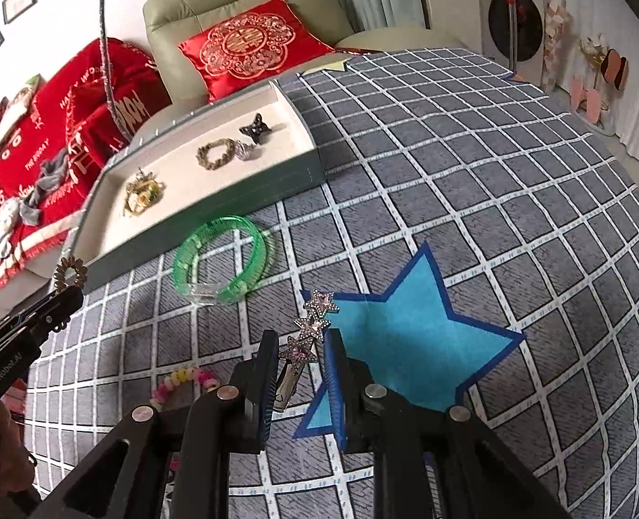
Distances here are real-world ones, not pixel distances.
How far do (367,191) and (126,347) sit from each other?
9.05 inches

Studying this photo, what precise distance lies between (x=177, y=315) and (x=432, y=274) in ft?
0.584

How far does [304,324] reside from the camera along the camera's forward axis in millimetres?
131

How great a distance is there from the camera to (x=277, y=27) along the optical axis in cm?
66.7

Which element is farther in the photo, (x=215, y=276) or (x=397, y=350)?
(x=215, y=276)

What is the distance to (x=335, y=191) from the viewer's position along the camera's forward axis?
21.7 centimetres

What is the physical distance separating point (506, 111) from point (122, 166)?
0.516 meters

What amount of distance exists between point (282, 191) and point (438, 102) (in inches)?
8.49

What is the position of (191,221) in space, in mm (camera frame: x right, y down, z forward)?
(-103, -32, 210)

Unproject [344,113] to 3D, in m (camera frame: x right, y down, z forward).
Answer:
(0.030, -0.163, 0.285)

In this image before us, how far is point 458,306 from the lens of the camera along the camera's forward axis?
0.147m

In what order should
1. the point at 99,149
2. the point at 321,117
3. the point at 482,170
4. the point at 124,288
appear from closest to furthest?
the point at 482,170 < the point at 124,288 < the point at 321,117 < the point at 99,149

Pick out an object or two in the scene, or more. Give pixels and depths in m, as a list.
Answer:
- star hair clip (303, 345): 0.126 m

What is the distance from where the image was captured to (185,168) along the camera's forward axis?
0.295m

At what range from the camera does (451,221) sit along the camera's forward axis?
178 mm

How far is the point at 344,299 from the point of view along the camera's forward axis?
0.544 ft

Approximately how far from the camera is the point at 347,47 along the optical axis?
625mm

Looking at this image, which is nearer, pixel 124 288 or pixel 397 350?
pixel 397 350
